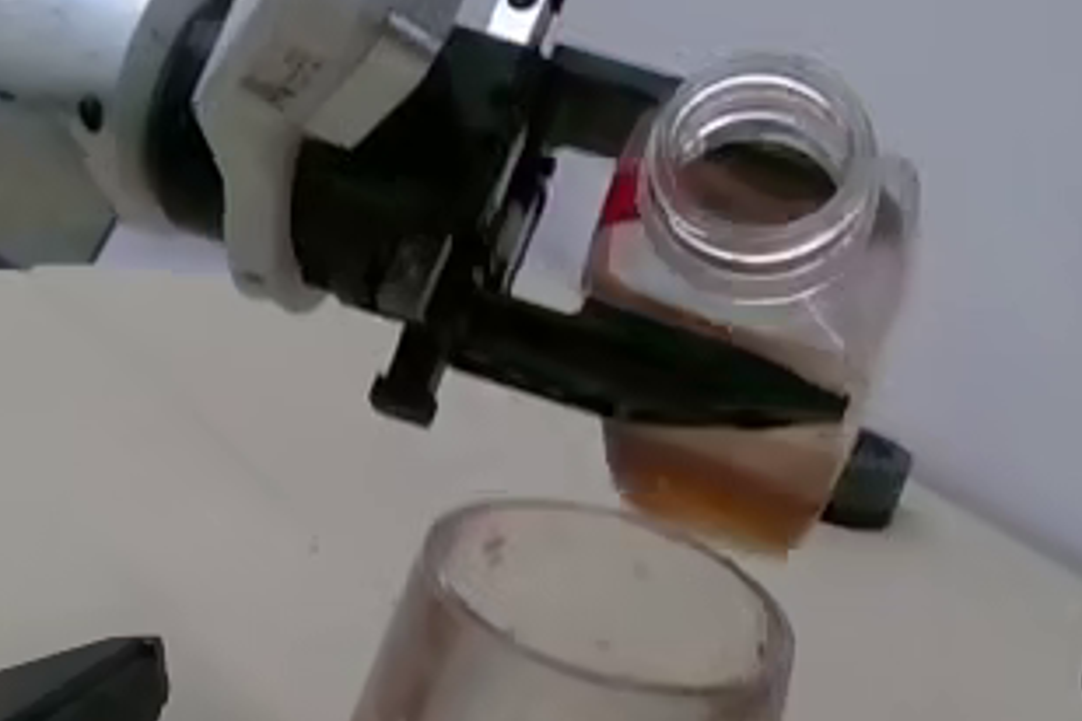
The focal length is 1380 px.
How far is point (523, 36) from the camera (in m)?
0.254
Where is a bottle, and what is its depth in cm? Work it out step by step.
Location: (761, 215)
Edge pixels: (592, 242), (881, 338)
Size in the image = √((881 - 592)² + (338 - 242)²) = 305 px
Actual size ≈ 5.6 cm
Depth = focal length × actual size / size in the image = 1380 × 5.6 / 305 = 25.3 cm
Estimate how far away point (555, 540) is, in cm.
21.8
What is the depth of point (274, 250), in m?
0.255
